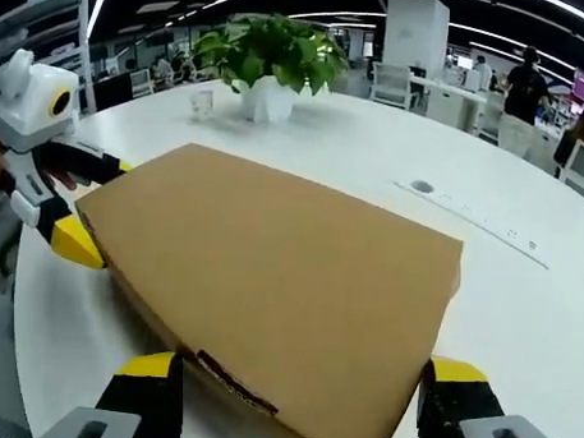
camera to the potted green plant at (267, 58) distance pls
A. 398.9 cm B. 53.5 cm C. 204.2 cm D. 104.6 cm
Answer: B
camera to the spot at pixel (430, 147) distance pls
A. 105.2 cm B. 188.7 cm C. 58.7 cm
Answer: C
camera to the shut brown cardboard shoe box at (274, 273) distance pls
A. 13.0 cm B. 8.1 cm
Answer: A
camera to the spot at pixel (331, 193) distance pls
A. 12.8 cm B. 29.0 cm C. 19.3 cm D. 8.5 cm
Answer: C
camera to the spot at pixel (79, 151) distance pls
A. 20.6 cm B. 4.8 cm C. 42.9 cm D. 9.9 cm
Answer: A
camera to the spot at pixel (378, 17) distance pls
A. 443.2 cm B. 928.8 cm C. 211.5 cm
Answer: A
